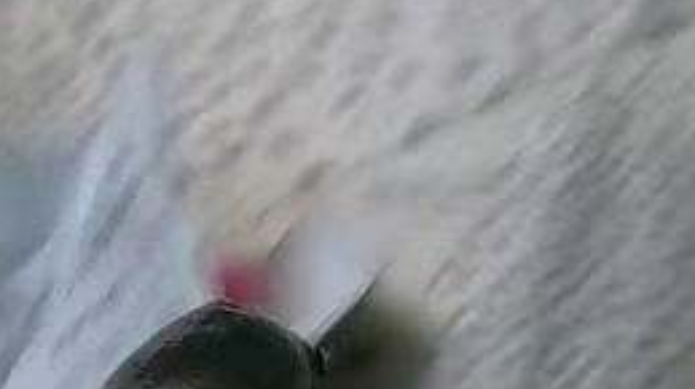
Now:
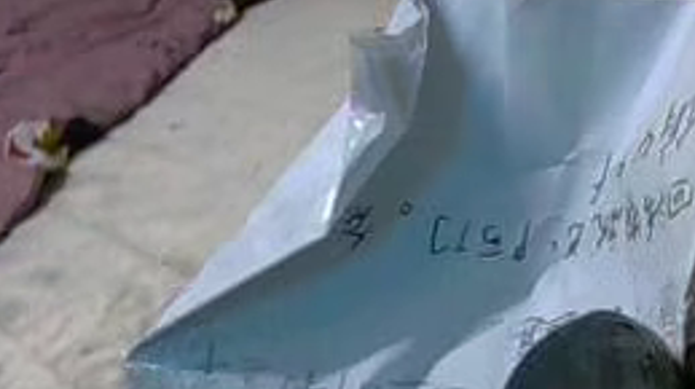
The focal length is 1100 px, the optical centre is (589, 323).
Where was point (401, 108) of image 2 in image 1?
moved
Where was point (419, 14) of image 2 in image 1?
moved
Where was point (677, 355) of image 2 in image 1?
on the gripper
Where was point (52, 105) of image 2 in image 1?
out of view
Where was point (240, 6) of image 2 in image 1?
out of view
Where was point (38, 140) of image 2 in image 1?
out of view
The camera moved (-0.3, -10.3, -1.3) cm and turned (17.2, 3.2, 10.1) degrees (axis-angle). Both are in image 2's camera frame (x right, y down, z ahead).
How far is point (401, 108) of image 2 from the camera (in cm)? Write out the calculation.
Same point in image 1: it moved, so can't triangulate
Estimated depth ≈ 14.3 cm
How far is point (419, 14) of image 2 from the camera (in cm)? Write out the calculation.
Same point in image 1: it moved, so can't triangulate
Estimated depth ≈ 14.3 cm
